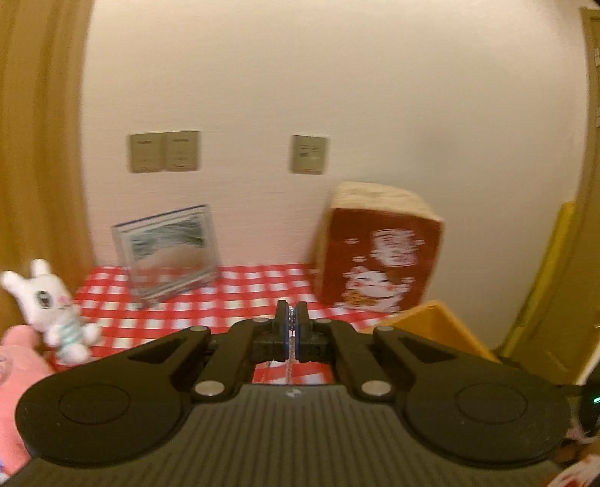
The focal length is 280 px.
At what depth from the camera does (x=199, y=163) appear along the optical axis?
58.4cm

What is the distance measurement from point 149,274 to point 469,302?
1.16 meters

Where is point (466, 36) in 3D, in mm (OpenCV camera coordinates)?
(509, -619, 571)

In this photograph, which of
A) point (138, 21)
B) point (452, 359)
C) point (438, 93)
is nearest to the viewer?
point (452, 359)

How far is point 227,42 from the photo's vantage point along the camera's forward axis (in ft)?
1.59

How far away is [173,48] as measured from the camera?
459 millimetres

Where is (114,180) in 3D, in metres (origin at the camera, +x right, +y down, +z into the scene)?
(-0.428, -0.144, 0.545)

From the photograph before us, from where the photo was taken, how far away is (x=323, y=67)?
0.56 meters

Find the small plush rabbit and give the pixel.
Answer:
(53, 305)

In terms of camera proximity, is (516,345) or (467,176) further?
(516,345)

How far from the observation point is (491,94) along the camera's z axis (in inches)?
26.22

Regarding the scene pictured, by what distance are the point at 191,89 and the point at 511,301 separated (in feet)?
5.28

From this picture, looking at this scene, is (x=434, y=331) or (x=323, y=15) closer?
(x=434, y=331)

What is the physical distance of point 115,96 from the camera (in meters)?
0.47

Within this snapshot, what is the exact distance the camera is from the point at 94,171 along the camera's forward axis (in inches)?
20.51

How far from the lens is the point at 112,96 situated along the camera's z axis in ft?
1.53

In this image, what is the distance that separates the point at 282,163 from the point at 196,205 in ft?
0.70

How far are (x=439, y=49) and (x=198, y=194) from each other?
0.75 m
